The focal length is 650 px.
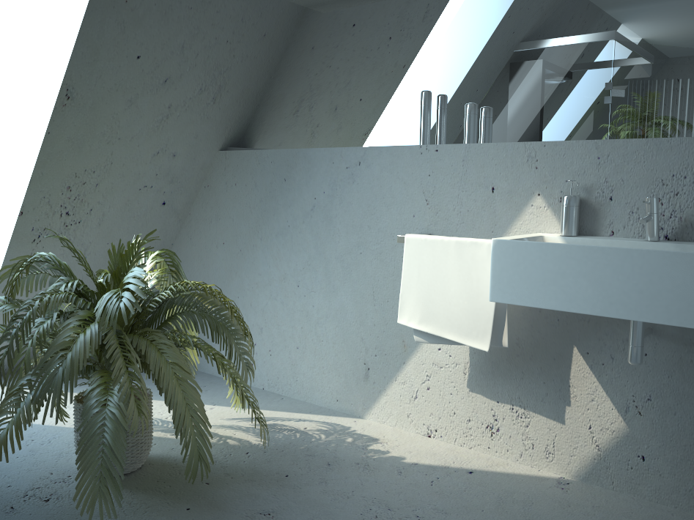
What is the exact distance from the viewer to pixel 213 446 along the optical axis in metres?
2.63

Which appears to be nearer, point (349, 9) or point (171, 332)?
point (171, 332)

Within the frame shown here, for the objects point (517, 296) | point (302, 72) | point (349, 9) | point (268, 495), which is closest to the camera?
point (517, 296)

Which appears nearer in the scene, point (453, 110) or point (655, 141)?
point (655, 141)

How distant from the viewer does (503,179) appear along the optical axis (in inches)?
96.6

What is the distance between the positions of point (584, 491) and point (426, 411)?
0.71 m

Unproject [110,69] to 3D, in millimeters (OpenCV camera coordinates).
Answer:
(-977, -788, 2686)

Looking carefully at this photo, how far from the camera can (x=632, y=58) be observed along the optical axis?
2.24 metres

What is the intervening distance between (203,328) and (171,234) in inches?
55.4

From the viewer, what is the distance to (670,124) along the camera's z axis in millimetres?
2185

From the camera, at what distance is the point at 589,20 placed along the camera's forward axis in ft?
7.63

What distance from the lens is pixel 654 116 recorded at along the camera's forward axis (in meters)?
2.22

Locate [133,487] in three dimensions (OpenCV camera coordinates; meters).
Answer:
(-0.74, 0.79, 2.27)

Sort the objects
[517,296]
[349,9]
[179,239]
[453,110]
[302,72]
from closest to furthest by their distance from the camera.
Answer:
1. [517,296]
2. [453,110]
3. [349,9]
4. [302,72]
5. [179,239]

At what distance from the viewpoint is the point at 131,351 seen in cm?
205

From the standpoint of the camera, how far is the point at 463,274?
2.36 meters

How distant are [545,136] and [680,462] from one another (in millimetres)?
1232

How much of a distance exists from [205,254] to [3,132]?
1137 millimetres

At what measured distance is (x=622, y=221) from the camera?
2194mm

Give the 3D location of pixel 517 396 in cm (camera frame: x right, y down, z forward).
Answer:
(65, 52, 249)

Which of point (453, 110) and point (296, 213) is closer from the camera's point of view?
point (453, 110)

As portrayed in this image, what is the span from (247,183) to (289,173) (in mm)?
302

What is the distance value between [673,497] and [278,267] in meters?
1.94
